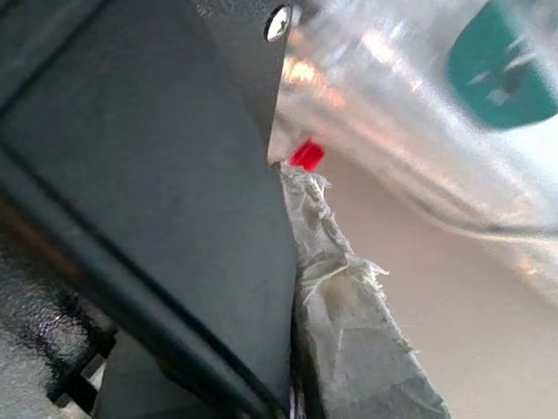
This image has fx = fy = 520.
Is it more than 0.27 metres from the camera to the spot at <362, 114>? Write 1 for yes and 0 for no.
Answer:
1
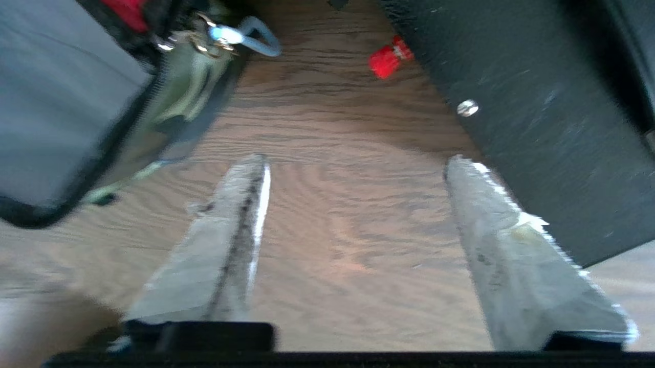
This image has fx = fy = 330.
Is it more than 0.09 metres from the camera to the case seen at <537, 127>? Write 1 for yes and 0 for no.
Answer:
1
